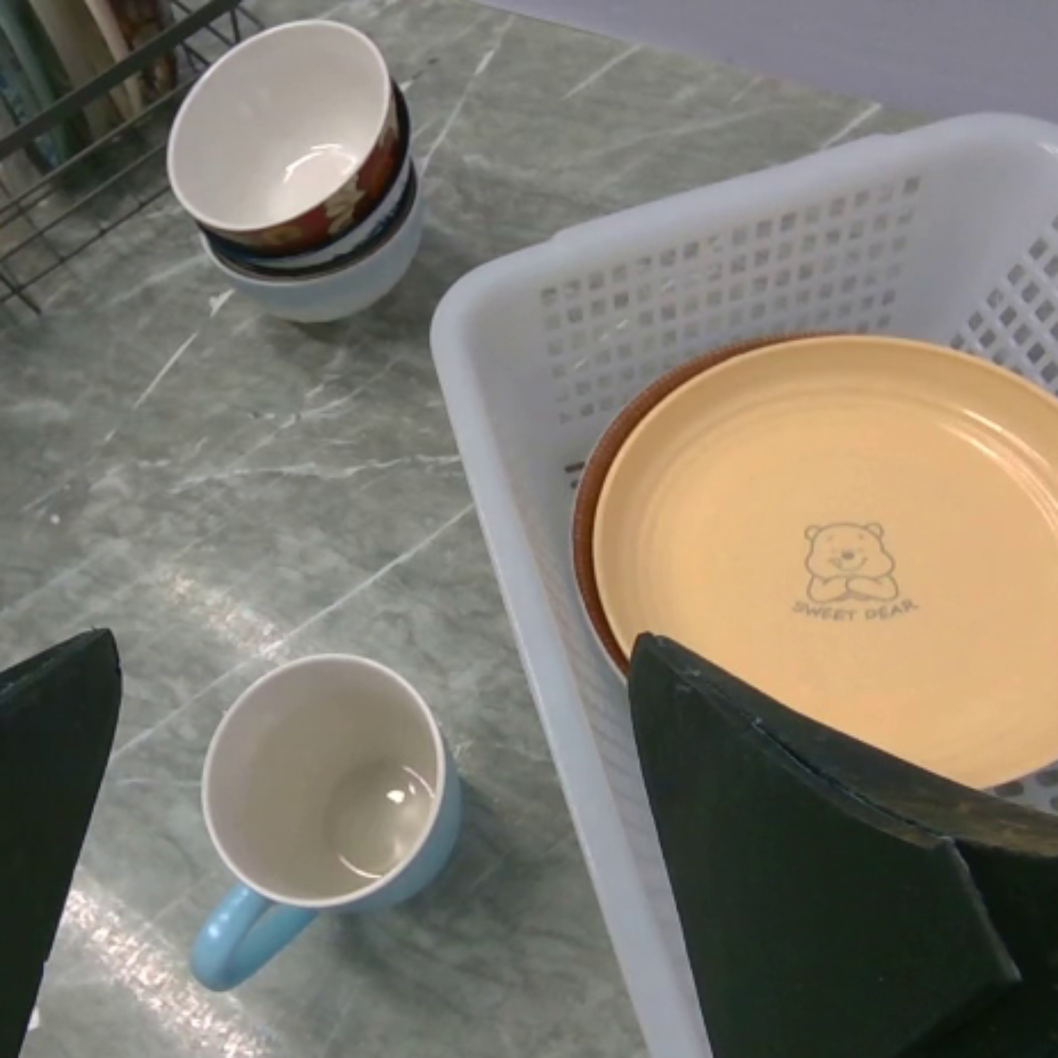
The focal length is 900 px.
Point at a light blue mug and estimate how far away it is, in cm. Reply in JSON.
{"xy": [330, 782], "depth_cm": 37.0}
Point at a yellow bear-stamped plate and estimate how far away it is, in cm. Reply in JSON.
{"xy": [869, 519], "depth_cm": 36.8}
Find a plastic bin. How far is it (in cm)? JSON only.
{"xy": [965, 229], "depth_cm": 37.5}
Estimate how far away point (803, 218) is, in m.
0.37
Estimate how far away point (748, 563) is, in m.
0.38
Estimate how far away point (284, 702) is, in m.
0.32
